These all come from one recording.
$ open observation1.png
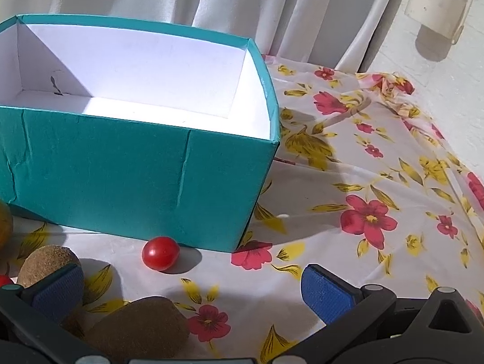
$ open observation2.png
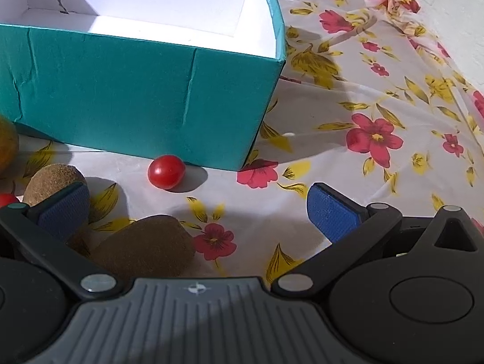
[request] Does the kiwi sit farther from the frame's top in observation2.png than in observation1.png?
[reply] no
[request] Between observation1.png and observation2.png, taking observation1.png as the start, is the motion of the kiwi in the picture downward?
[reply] no
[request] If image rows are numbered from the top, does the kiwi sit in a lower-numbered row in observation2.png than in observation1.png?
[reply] yes
